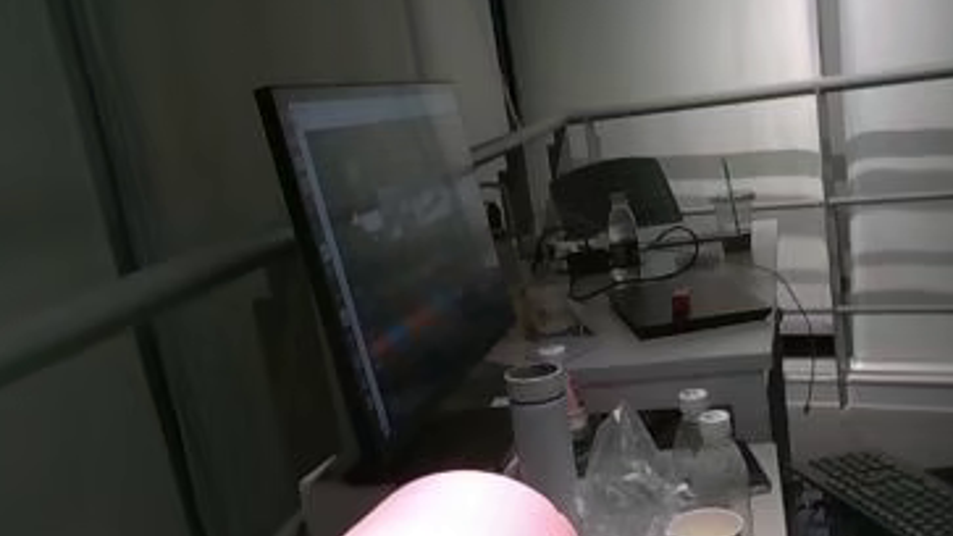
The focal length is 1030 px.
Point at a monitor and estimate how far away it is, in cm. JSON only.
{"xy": [374, 158], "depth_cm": 110.2}
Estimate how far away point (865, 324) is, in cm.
305.7
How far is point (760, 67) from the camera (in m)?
2.917
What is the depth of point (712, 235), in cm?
216.9
